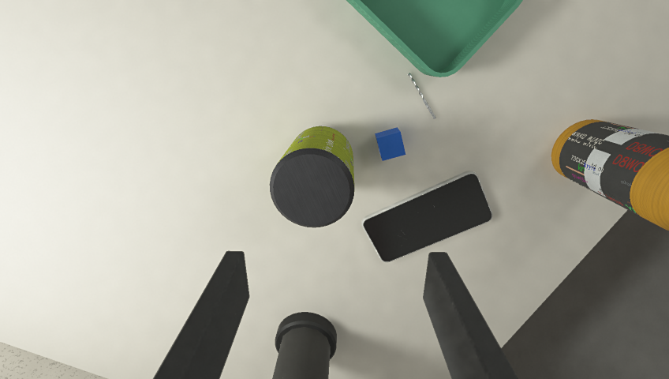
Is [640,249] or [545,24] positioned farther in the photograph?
[640,249]

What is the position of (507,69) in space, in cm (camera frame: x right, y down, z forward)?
(18.0, -12.5, 33.1)

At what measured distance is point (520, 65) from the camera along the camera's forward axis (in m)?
0.329

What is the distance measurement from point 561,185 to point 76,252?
0.635 meters

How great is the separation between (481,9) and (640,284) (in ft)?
1.803

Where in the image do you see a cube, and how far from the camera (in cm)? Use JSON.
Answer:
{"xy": [390, 144], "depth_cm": 33.9}

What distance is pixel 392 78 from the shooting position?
0.339m

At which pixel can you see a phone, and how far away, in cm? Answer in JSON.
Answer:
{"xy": [428, 216], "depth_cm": 38.7}

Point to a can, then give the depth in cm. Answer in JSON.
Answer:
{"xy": [315, 178], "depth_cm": 26.7}

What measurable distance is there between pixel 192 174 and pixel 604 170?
0.430 metres

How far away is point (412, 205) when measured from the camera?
38.3 centimetres

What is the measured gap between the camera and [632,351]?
50.6 centimetres

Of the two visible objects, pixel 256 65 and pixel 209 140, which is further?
pixel 209 140

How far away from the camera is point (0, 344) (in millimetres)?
507

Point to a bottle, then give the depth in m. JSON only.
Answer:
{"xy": [618, 166], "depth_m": 0.272}

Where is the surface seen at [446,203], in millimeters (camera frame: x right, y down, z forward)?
(134, 17, 380)

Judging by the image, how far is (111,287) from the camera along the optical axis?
1.508 ft

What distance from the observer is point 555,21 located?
31.3cm

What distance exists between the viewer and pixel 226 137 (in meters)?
0.371

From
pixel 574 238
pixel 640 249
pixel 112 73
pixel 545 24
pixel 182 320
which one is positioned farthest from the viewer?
pixel 640 249

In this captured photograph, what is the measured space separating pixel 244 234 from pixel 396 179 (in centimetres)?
20.8
